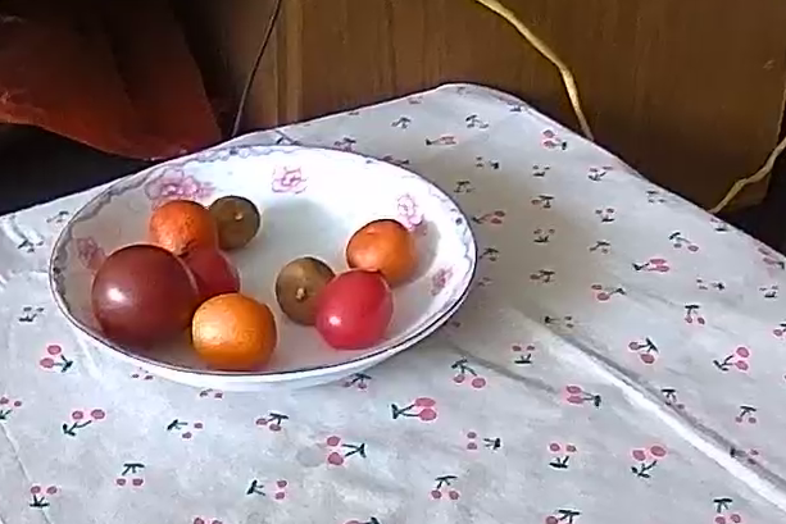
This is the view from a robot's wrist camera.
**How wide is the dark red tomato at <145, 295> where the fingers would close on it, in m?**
I'd say 0.041 m.

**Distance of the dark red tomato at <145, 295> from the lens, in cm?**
It's about 37.0 cm away.

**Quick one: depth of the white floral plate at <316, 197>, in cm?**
47.2 cm from the camera.

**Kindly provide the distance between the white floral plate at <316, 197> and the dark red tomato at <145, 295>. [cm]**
Close to 13.4 cm.

